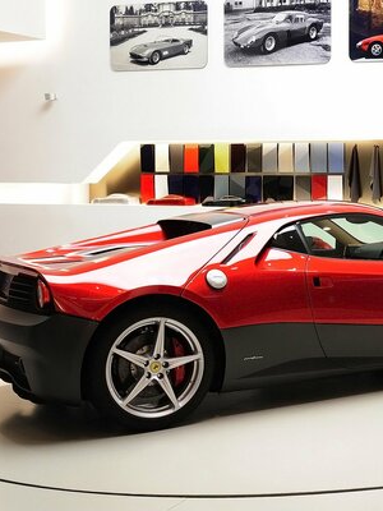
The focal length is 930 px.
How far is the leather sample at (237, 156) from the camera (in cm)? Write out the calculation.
Opposite edges: (238, 143), (238, 172)
Real span ≈ 32.3 cm
Apparent span = 172 - 143 = 29 px
Distance = focal length · real span / apparent span = 930 · 32.3 / 29 = 1035.8 cm
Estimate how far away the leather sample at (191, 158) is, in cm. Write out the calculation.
Opposite edges: (191, 143), (191, 173)
Real span ≈ 33.3 cm
Apparent span = 173 - 143 = 30 px
Distance = focal length · real span / apparent span = 930 · 33.3 / 30 = 1032.3 cm
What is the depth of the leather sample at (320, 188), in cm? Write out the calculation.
Opposite edges: (319, 174), (319, 199)
Real span ≈ 27.7 cm
Apparent span = 199 - 174 = 25 px
Distance = focal length · real span / apparent span = 930 · 27.7 / 25 = 1030.4 cm
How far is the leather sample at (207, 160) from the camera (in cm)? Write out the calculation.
Opposite edges: (206, 144), (206, 173)
Real span ≈ 32.7 cm
Apparent span = 173 - 144 = 29 px
Distance = focal length · real span / apparent span = 930 · 32.7 / 29 = 1048.7 cm
